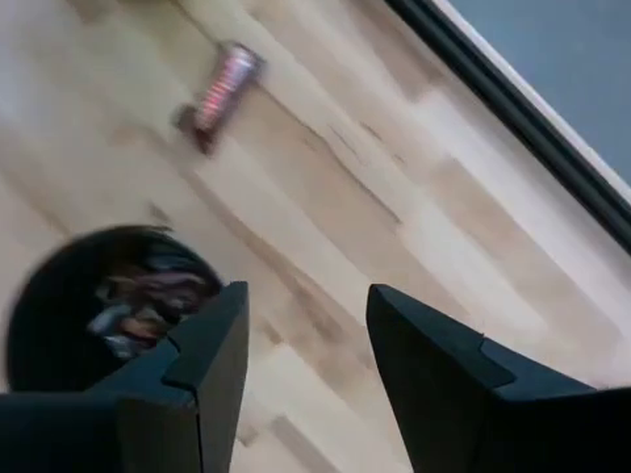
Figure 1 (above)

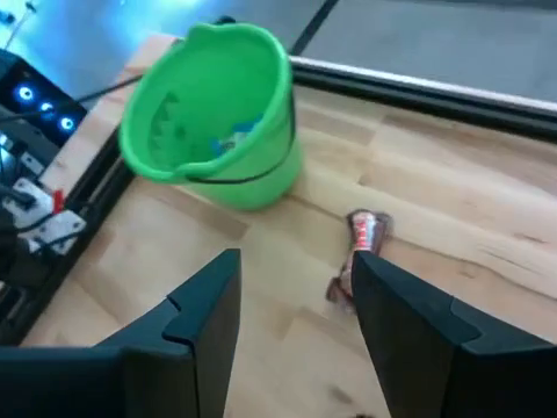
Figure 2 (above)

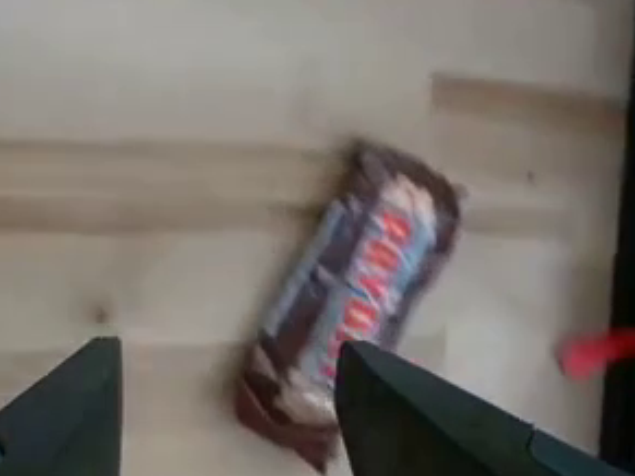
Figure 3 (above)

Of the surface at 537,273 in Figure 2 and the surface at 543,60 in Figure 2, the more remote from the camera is the surface at 543,60 in Figure 2.
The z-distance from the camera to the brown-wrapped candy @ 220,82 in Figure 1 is 35 cm.
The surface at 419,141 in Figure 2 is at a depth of 38 cm.
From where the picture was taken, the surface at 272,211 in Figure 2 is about 41 cm away.
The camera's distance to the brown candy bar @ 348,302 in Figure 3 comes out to 21 cm.
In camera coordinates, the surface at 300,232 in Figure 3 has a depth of 22 cm.
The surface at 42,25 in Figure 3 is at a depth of 18 cm.
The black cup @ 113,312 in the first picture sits 33 cm from the camera.
